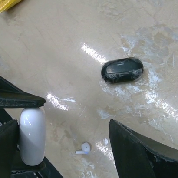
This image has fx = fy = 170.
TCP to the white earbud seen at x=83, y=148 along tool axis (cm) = 4.9
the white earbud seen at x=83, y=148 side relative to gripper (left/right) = right
